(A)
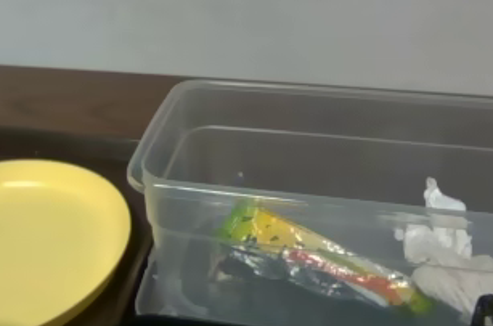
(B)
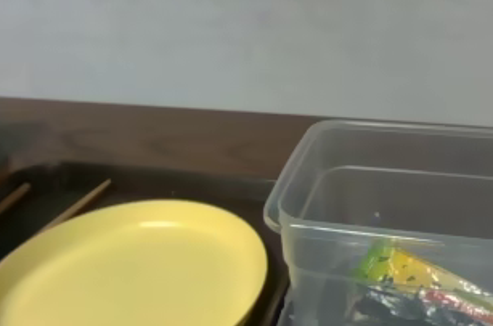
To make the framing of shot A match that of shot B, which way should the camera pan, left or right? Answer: left
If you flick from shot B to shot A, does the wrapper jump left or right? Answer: left
